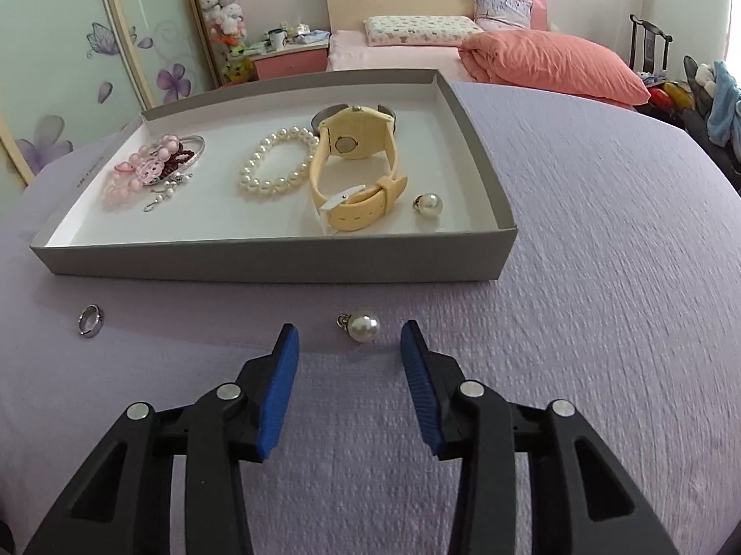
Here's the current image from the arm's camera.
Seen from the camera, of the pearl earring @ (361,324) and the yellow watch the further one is the yellow watch.
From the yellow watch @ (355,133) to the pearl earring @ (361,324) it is 12.2 centimeters.
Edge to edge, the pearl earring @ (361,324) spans 1.3 centimeters.
